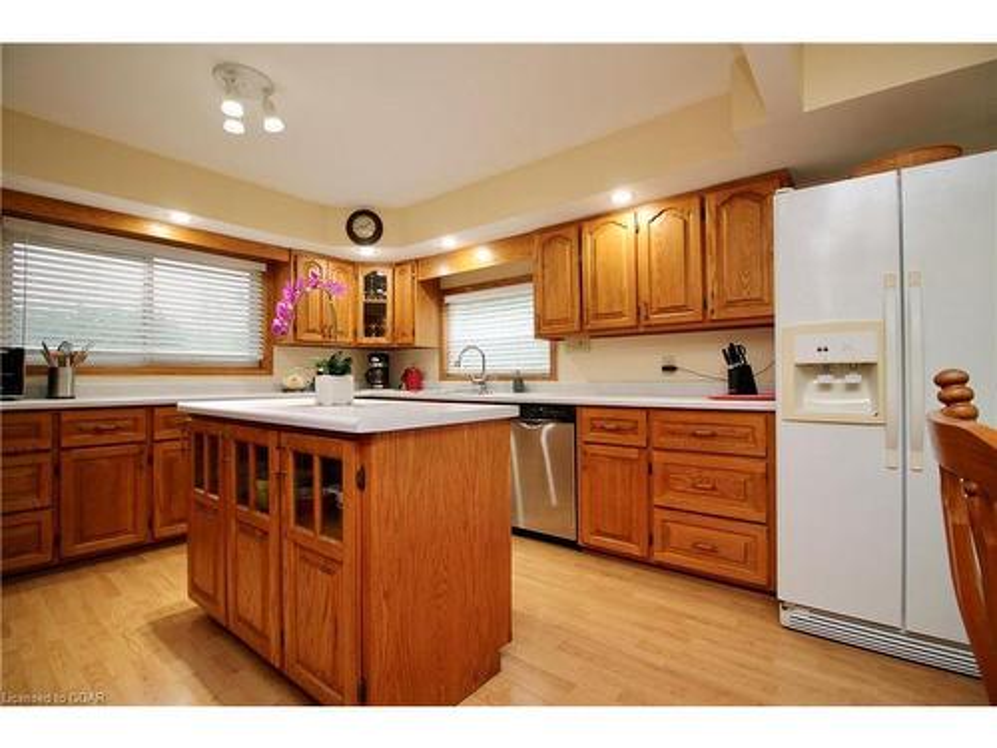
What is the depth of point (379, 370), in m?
4.520
